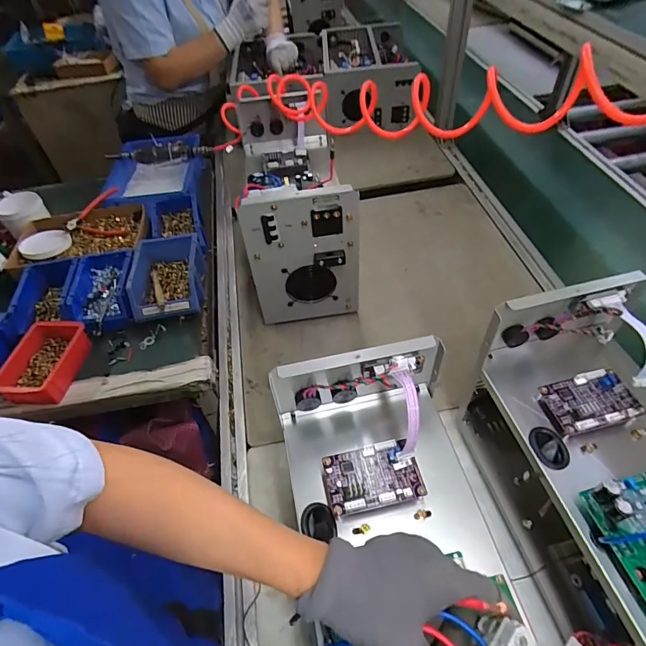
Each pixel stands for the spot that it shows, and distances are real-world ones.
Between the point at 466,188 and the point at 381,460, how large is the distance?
0.812 m

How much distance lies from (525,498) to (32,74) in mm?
2222

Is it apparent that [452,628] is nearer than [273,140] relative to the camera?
Yes

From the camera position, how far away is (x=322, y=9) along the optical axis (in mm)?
1403

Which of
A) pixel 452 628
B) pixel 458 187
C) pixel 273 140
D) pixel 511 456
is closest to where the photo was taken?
pixel 452 628

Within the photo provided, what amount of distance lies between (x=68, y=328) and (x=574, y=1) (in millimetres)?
1008

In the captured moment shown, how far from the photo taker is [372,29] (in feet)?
4.309

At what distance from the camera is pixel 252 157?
3.009 feet

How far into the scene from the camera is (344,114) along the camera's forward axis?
45.27 inches

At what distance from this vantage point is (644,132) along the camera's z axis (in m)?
1.197

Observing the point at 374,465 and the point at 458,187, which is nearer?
the point at 374,465

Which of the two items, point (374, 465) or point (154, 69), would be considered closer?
point (374, 465)

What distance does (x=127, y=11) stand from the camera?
99.3cm

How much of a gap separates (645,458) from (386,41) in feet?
4.617

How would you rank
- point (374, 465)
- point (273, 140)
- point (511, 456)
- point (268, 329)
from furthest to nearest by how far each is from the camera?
point (273, 140) → point (268, 329) → point (511, 456) → point (374, 465)

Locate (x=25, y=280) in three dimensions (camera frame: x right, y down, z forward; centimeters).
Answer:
(-58.9, -8.4, 83.2)

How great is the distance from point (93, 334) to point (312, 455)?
0.498 meters

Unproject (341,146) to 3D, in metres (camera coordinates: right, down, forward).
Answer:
(0.048, -0.473, 1.127)

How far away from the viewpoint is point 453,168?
1.108 m

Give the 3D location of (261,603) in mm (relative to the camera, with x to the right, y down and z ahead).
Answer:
(-78, 355, 532)

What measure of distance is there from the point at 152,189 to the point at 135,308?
43.3 cm

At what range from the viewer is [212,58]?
1.158 metres

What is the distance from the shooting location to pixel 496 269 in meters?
0.838
